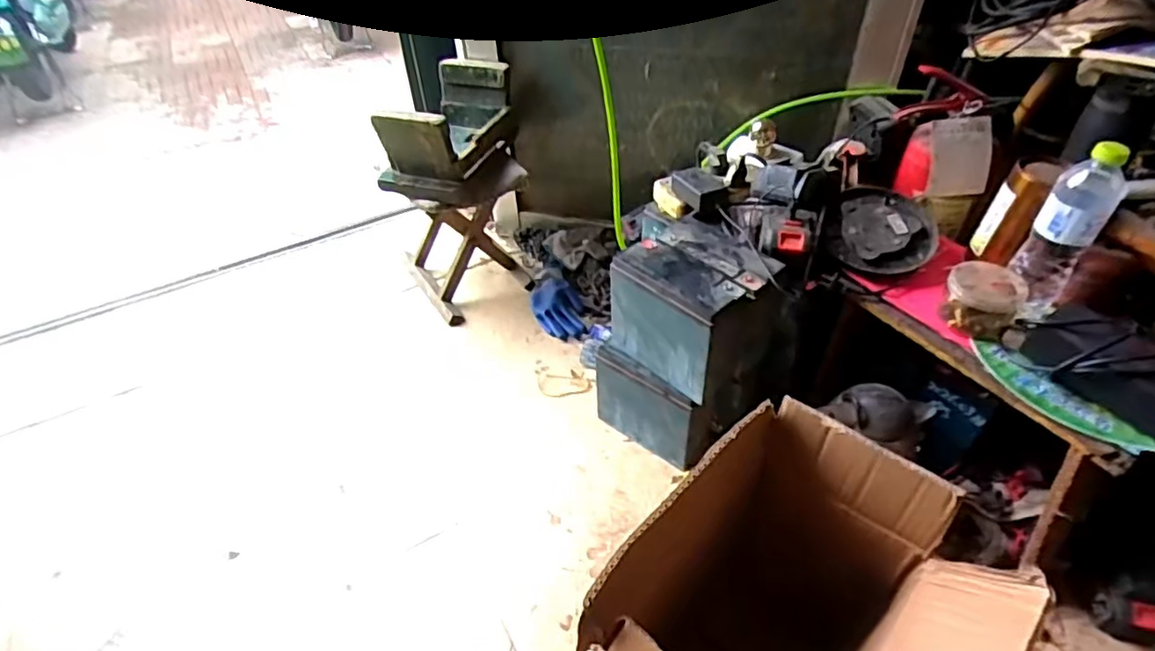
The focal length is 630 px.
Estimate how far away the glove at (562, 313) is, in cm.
129.6
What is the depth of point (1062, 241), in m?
0.73
